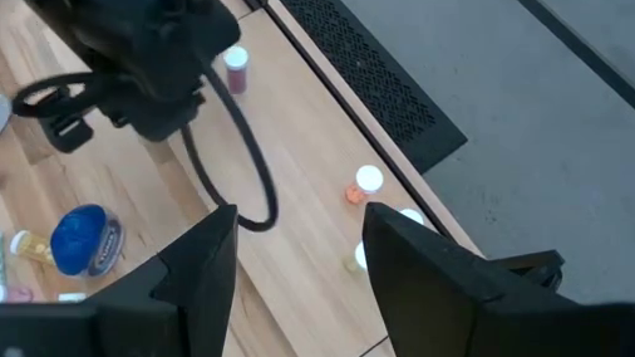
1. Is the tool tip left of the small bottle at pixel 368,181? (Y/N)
Y.
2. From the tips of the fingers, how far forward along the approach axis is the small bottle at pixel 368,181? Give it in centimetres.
26.9 cm.
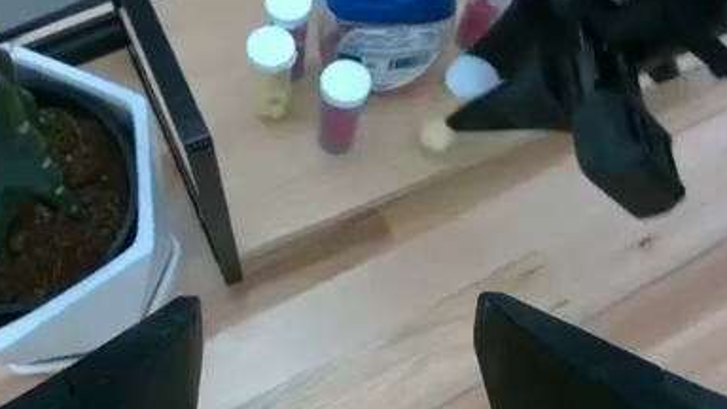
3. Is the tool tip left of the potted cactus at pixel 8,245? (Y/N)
N.
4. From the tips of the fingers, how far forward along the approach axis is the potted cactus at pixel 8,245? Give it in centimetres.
14.3 cm.
